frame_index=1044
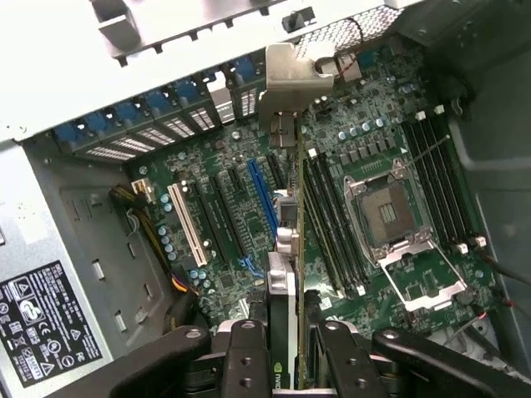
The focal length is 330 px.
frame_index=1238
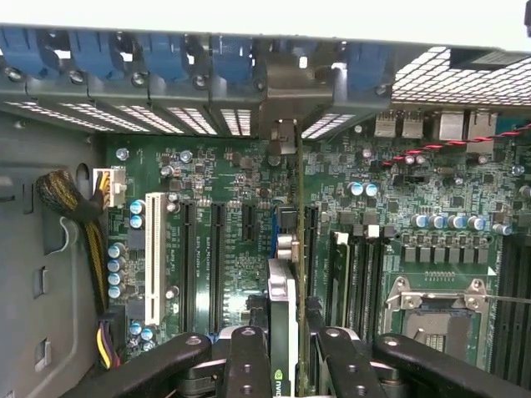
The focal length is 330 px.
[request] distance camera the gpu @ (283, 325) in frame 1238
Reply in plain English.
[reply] Depth: 12.9 cm.
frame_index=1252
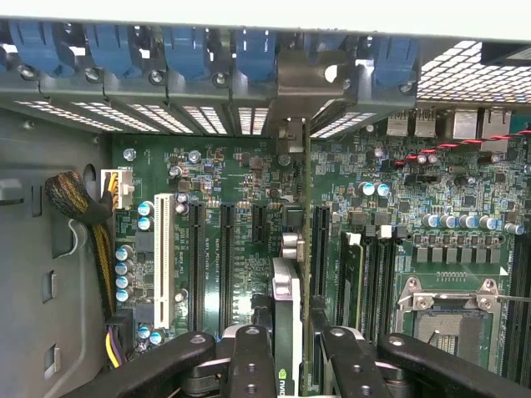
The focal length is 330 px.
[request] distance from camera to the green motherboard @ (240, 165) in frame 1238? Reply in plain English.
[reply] Close to 22.1 cm.
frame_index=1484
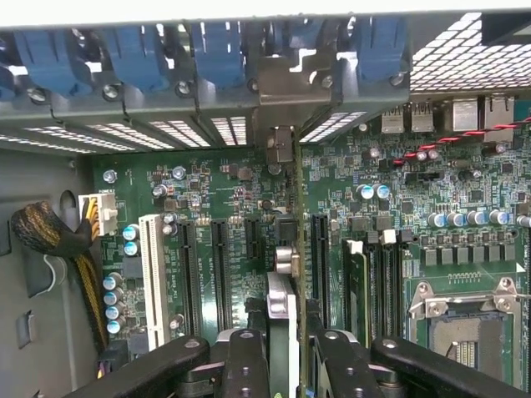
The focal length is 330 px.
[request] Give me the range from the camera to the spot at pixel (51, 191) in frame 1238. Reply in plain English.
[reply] The camera is 15.0 cm from the spot at pixel (51, 191) in frame 1238.
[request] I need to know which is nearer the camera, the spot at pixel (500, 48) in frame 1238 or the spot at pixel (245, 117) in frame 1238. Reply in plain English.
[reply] The spot at pixel (500, 48) in frame 1238 is the nearer one.
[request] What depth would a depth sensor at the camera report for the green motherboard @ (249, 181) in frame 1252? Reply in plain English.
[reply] About 21.9 cm.
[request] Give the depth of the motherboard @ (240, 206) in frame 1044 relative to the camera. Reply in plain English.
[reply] It's about 34.0 cm away.
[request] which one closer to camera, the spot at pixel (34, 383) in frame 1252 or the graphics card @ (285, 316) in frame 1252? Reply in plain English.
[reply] The graphics card @ (285, 316) in frame 1252 is closest.
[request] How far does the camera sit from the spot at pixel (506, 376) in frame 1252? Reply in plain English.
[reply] 23.6 cm, roughly.
